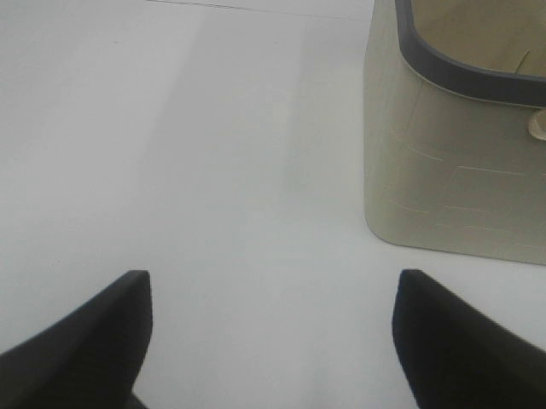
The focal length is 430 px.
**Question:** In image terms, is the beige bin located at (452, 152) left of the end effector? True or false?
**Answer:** False

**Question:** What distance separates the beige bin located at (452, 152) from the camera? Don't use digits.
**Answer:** Three hundred nine millimetres

